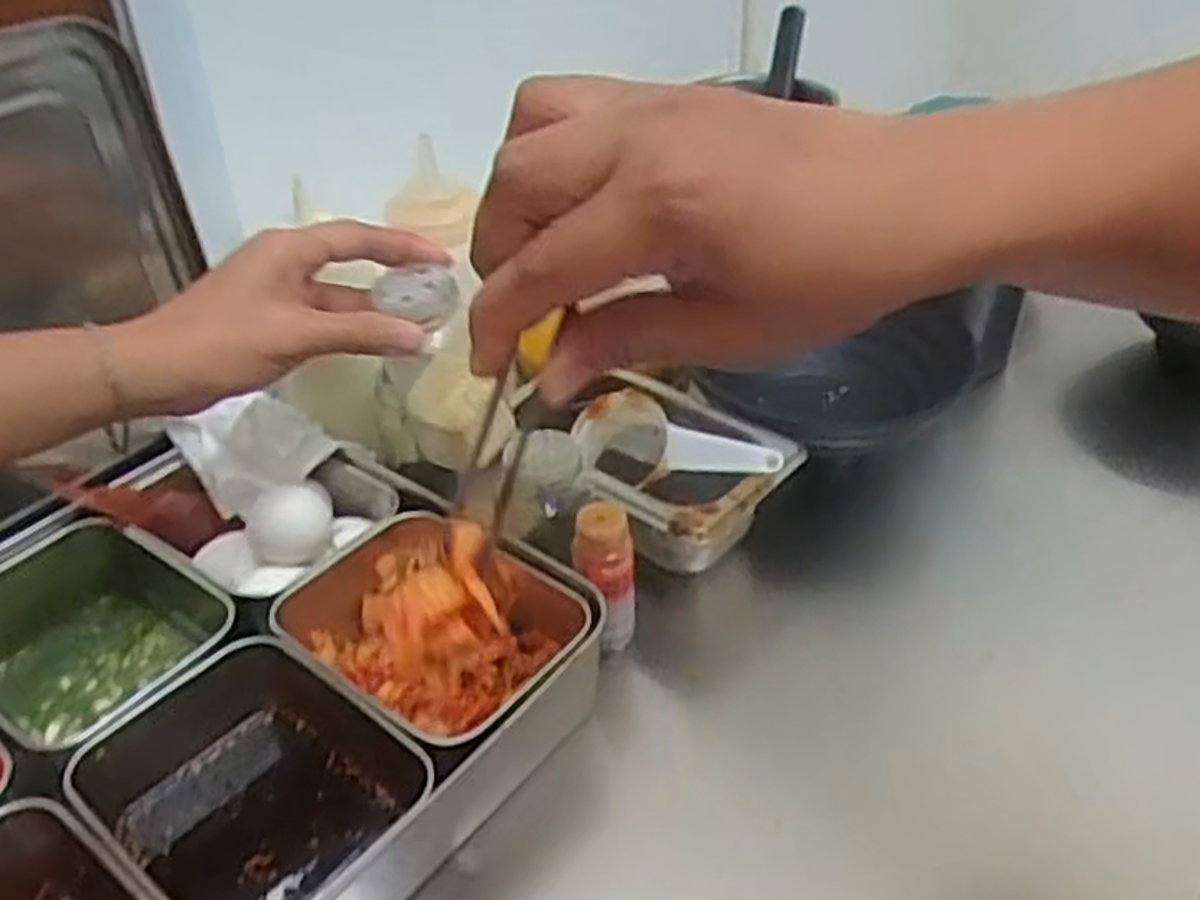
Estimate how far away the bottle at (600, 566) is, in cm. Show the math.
Endpoints: (603, 501), (606, 652)
Physical size ≈ 7.6 cm
Size in pixels = √((606 − 603)² + (652 − 501)²) = 151 px
Focal length ≈ 1030 px
Distance = focal length × physical size ÷ size in pixels = 1030 × 7.6 ÷ 151 = 51.8 cm
